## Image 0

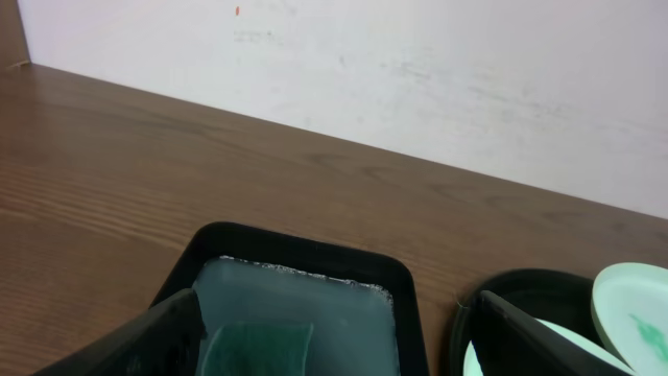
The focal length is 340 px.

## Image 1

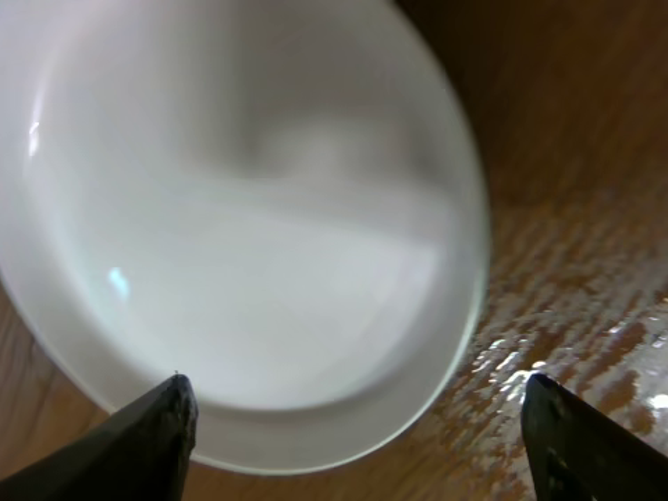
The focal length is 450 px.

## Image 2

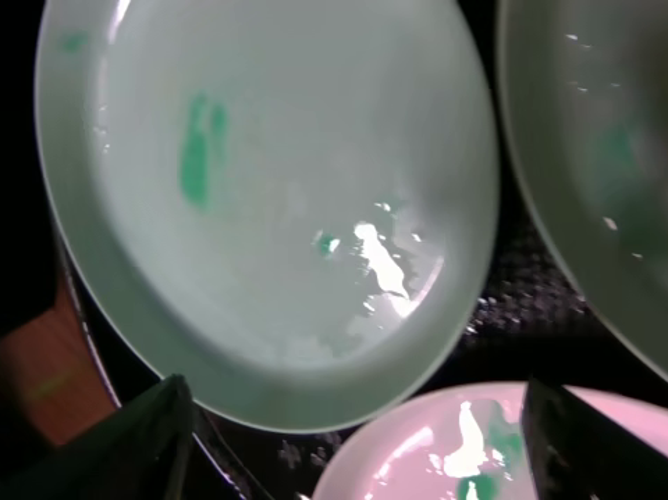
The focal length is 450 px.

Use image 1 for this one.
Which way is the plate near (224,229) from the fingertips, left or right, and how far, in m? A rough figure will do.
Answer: 0.05 meters left
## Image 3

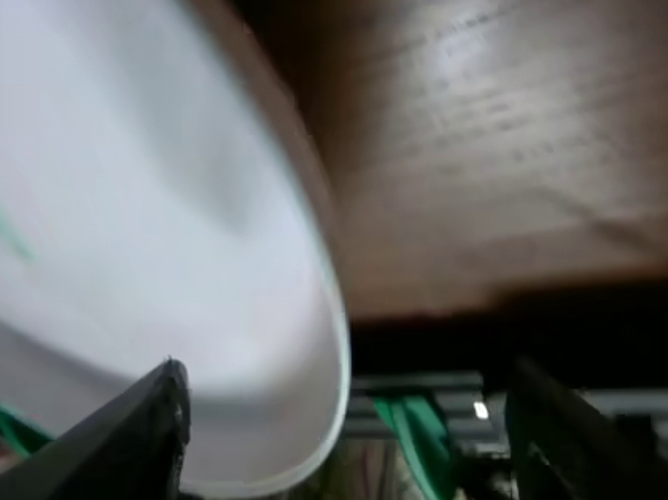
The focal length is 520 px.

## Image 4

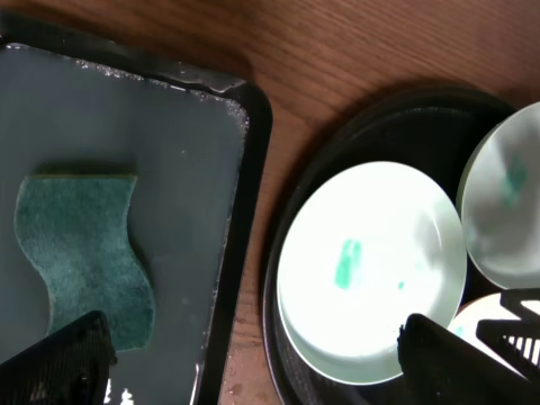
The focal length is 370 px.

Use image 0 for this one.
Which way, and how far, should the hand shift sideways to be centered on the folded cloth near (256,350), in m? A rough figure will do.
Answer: 0.05 meters left
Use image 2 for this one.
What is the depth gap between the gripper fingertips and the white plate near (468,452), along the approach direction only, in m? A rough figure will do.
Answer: 0.04 meters
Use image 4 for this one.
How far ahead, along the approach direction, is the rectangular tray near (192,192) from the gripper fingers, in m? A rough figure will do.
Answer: 0.18 meters
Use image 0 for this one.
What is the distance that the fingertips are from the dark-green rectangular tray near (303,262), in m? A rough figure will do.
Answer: 0.22 meters
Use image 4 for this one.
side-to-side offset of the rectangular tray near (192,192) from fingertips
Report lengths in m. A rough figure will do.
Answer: 0.05 meters left
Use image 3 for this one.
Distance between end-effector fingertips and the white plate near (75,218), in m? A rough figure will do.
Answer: 0.12 meters
